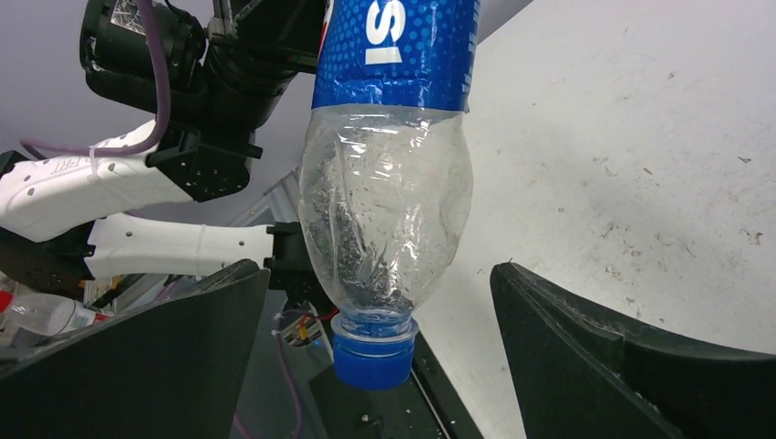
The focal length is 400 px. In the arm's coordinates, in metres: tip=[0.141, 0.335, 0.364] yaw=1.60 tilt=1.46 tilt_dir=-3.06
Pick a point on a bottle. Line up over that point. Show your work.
Bottle: pixel (386, 162)
Where the gripper would land: (377, 267)
Offset right in the picture ~ 0.027 m
Offset up in the picture ~ 0.004 m
Picture right, in the arm's axes = (cos(yaw), sin(yaw)) = (cos(1.60), sin(1.60)) = (-0.029, 1.000)
Picture up, in the arm's axes = (-sin(yaw), cos(yaw)) = (-1.000, -0.029)
Move = offset right * picture right + offset up * picture up = 0.027 * (-0.029, 1.000) + 0.004 * (-1.000, -0.029) = (-0.005, 0.027) m
New position = tip + move = (0.141, 0.335) + (-0.005, 0.027) = (0.136, 0.362) m
Length of the move = sqrt((-0.005)**2 + 0.027**2) = 0.027 m
Lined up already (within 0.02 m)? 0.027 >= 0.02, so no
